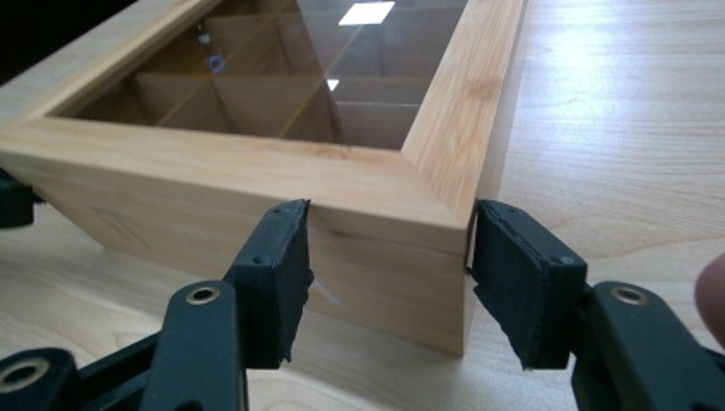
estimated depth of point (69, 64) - 0.493 m
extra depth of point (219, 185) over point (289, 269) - 0.032 m
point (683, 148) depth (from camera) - 0.196 m
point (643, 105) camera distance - 0.222 m
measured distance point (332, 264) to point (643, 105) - 0.220 m
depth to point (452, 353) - 0.154 m
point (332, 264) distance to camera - 0.121 m
